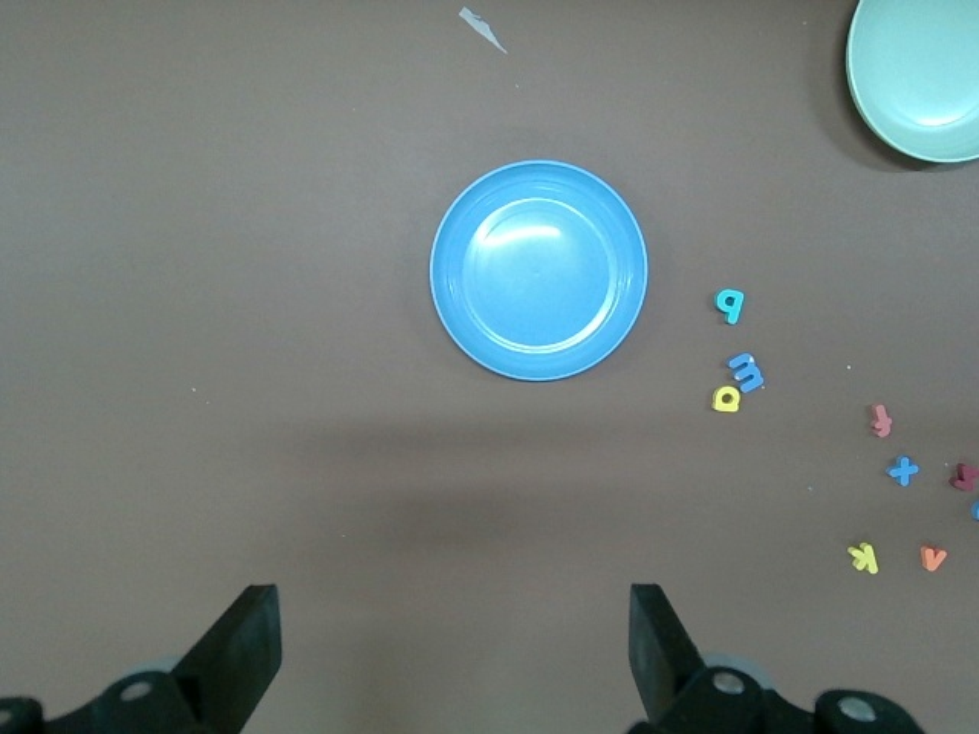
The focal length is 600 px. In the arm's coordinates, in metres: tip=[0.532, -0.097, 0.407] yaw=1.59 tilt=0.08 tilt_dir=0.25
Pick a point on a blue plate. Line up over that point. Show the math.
Blue plate: pixel (539, 251)
Where the gripper would land: (475, 367)
Error right in the image ≈ 0.061 m
Error up in the image ≈ 0.108 m
Image right, in the arm's axes = (cos(yaw), sin(yaw)) = (cos(1.59), sin(1.59)) = (-0.019, 1.000)
Image up, in the arm's axes = (-sin(yaw), cos(yaw)) = (-1.000, -0.019)
Move = error right × image right + error up × image up = 0.061 × (-0.019, 1.000) + 0.108 × (-1.000, -0.019) = (-0.109, 0.059) m
New position = tip + move = (0.532, -0.097) + (-0.109, 0.059) = (0.423, -0.038) m
Distance to move = √((-0.109)² + 0.059²) = 0.124 m
Lined up before the move (within 0.02 m)? 0.124 ≥ 0.02, so no
